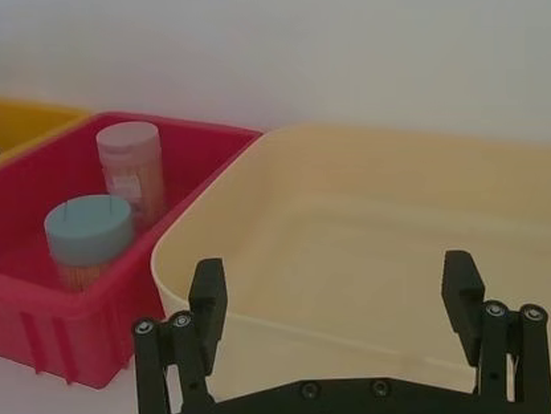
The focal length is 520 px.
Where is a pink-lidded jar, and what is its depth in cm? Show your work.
Position in the image: (130, 145)
Edge pixels: (125, 122), (141, 228)
Apparent size = √((141 - 125)² + (228 - 122)²) = 107 px
Actual size ≈ 9.0 cm
Distance = focal length × actual size / apparent size = 520 × 9.0 / 107 = 43.7 cm
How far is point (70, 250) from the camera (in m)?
0.30
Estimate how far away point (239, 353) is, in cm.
23.9
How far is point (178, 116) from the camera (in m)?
0.51
